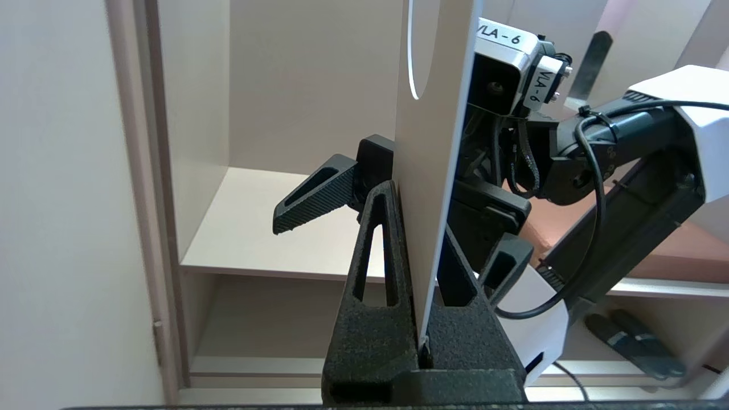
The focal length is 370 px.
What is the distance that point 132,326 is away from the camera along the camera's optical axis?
616 mm

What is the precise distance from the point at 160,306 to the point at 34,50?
0.467 meters

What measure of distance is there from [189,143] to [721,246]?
137.1cm

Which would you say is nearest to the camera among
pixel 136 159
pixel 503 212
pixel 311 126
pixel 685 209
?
pixel 503 212

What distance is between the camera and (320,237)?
0.849 m

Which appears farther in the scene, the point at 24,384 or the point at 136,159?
the point at 136,159

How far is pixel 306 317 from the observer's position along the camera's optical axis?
100.3 centimetres

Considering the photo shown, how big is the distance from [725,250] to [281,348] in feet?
3.955

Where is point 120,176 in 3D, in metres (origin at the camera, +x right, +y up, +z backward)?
(-0.350, 0.048, -0.528)

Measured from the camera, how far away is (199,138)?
0.762m

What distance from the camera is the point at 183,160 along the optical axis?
2.231ft

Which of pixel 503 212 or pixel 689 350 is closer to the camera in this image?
pixel 503 212

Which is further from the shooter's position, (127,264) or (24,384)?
(127,264)

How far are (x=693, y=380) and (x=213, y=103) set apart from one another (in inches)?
60.29

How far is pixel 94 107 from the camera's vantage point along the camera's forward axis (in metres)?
0.451

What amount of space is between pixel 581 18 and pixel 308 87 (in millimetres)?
739

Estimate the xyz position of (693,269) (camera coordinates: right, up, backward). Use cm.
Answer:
(86.5, -15.5, -96.1)

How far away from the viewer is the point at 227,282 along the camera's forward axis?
1.030 m

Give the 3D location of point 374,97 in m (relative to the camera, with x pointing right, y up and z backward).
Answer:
(0.027, 0.297, -0.971)

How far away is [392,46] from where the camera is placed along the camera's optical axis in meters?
0.918

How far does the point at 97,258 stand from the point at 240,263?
0.269 m

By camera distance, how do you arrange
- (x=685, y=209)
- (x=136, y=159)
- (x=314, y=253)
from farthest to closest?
(x=314, y=253) → (x=136, y=159) → (x=685, y=209)

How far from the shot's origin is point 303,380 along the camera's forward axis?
2.931ft
